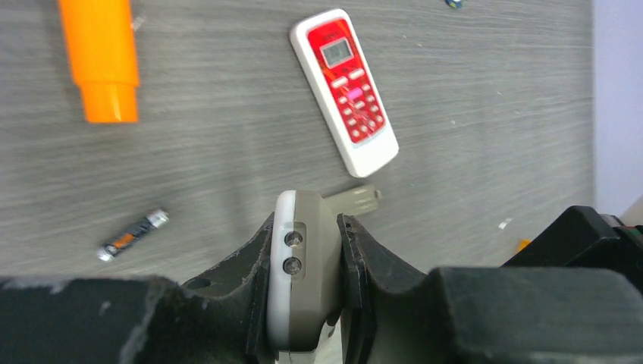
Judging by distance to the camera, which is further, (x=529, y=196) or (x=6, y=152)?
(x=529, y=196)

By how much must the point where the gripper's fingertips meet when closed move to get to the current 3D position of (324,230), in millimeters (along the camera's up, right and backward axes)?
(4, 4, 52)

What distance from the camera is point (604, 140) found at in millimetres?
562

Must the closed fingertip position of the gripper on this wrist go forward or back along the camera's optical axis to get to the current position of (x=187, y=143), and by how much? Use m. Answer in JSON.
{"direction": "forward", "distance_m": 0.070}

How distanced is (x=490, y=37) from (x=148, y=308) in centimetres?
46.0

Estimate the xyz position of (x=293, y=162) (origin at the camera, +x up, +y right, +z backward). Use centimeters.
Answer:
(1.6, -2.2, -26.1)

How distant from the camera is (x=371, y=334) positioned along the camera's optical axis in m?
0.063

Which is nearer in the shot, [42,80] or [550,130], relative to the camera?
[42,80]

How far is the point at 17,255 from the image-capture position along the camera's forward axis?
17.7cm

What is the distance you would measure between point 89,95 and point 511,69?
17.76 inches

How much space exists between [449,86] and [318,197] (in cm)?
30.7

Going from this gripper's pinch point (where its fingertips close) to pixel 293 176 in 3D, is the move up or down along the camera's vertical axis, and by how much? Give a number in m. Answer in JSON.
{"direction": "up", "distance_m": 0.024}

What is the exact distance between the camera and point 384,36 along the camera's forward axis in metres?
0.304

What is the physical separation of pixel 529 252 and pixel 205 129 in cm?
21.0

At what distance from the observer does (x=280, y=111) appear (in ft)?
0.830

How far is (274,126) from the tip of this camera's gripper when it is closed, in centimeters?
12.3

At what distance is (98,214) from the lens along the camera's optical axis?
19.5 cm

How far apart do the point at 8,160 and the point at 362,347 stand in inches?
8.23

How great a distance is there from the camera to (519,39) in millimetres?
422

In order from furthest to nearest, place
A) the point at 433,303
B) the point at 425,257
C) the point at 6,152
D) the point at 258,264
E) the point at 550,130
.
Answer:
the point at 550,130 → the point at 425,257 → the point at 6,152 → the point at 258,264 → the point at 433,303

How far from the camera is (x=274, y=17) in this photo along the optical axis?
247 millimetres

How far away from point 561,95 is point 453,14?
0.262 metres

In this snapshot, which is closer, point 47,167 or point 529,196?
point 47,167

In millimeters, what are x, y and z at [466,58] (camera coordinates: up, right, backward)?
(141, 164, -368)

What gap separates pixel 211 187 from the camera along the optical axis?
0.751 ft

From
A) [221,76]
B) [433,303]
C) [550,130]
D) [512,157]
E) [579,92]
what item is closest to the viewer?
[433,303]

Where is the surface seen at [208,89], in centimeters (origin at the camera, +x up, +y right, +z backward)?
(6.5, -7.8, -22.5)
